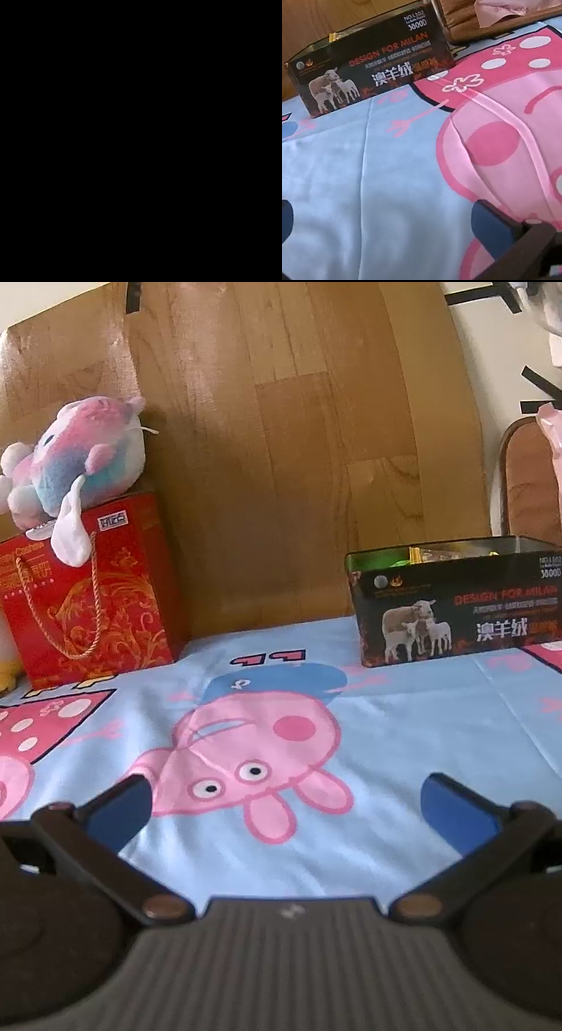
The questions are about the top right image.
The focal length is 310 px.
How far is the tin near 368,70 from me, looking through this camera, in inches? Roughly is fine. 15 inches.
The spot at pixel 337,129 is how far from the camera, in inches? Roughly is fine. 13 inches.
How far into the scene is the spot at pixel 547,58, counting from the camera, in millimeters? 300 millimeters.
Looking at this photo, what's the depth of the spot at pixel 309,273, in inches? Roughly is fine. 7 inches.
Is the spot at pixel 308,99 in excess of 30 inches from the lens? No.
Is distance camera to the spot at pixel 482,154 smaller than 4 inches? No.
